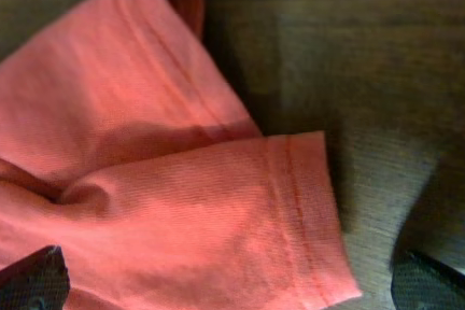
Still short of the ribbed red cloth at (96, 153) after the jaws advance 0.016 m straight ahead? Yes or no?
Yes
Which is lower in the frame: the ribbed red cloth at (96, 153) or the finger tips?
The finger tips
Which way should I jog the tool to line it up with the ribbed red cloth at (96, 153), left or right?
Left
